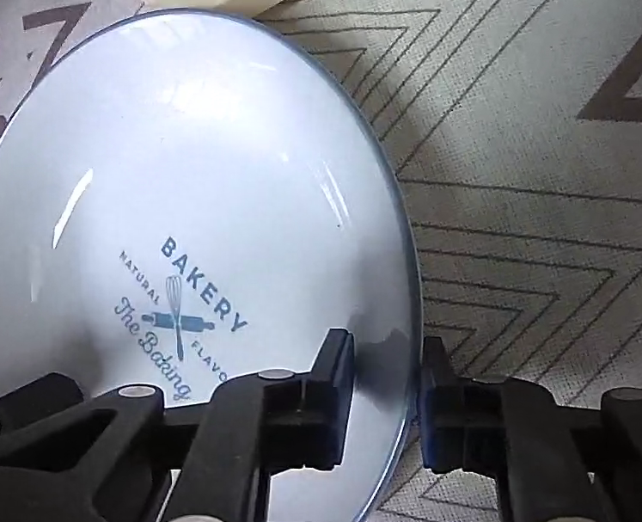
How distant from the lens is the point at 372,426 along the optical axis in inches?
5.39

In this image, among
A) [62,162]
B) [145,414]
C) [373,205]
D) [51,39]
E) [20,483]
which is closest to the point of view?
[20,483]

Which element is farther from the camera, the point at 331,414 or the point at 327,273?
the point at 327,273

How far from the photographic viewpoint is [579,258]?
0.148m

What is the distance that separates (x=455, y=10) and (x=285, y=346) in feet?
0.344

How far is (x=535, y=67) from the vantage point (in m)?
0.155

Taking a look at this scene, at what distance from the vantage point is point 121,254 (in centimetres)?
20.9

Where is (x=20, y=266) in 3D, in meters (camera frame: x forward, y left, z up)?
(0.215, 0.109, -0.004)

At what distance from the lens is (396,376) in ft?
0.436

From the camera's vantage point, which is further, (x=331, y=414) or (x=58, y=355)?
(x=58, y=355)

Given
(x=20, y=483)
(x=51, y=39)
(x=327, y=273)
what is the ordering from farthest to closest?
(x=51, y=39), (x=327, y=273), (x=20, y=483)

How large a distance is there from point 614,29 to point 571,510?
0.132 m

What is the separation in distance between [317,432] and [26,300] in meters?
0.157

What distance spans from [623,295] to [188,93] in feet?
0.417

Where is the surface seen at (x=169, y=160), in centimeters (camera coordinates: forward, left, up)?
(19.2, 4.7, 3.0)

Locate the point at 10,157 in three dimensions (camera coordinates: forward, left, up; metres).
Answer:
(0.207, 0.111, 0.034)

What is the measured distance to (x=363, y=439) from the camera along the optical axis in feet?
0.452

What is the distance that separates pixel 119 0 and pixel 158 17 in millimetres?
74

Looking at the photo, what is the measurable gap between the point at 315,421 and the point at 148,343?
0.118 meters

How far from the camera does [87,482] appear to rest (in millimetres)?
68

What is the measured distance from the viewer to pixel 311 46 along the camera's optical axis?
184 millimetres

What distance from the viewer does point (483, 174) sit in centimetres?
16.0

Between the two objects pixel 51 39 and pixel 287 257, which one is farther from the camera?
pixel 51 39
